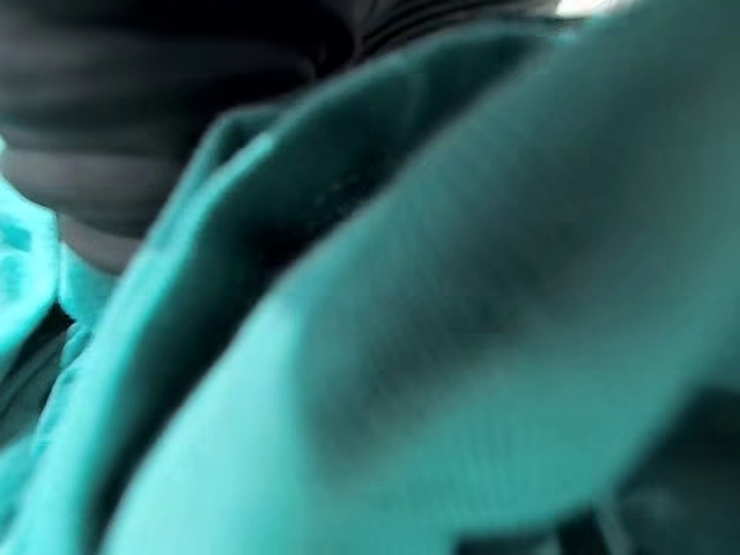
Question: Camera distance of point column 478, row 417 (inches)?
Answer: ~2.8 in

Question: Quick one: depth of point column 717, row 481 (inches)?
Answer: ~3.1 in

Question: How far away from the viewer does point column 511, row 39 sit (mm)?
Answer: ~61 mm

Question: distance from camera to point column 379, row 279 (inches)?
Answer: ~1.8 in

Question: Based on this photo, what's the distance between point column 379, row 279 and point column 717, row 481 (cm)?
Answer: ~9.2 cm

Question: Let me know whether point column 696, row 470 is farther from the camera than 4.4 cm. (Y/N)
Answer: Y

